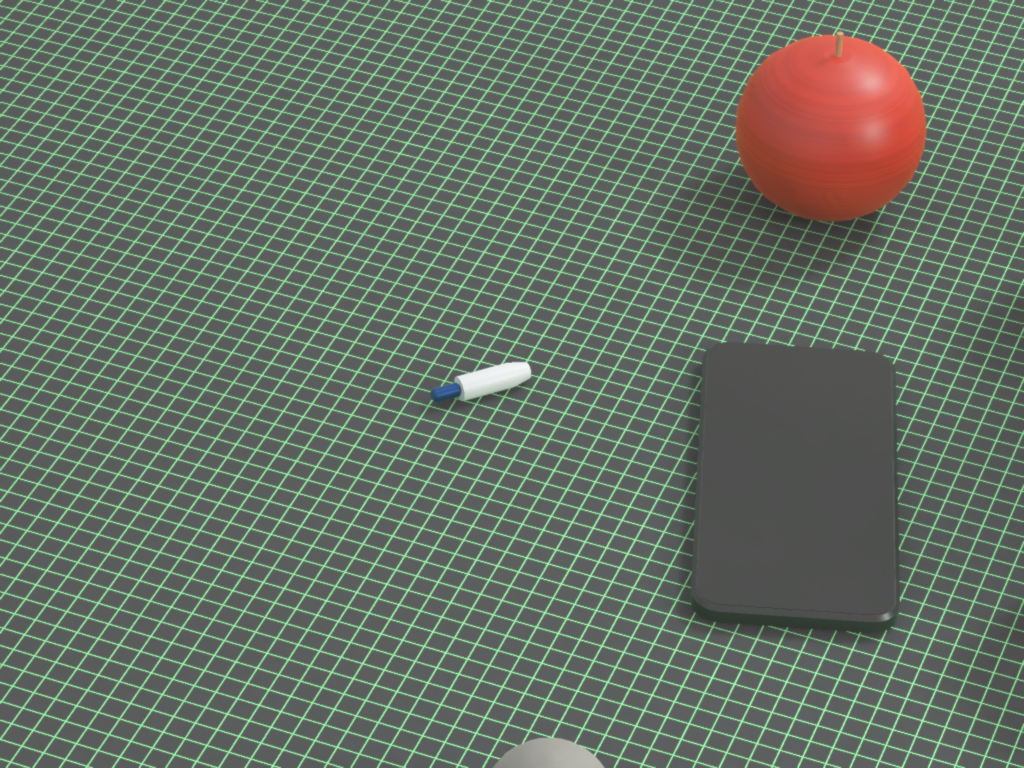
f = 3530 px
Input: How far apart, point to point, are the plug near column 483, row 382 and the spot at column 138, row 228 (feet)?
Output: 0.6
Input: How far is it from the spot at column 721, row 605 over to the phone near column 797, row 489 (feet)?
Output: 0.2
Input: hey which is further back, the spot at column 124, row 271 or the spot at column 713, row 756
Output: spot at column 124, row 271
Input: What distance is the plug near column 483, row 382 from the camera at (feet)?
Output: 4.3
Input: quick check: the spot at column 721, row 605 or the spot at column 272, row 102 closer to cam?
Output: spot at column 721, row 605
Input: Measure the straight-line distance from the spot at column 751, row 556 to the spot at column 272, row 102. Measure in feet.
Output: 1.1
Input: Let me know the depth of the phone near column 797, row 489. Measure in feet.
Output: 4.2
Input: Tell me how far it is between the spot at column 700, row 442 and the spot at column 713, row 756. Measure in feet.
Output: 0.5
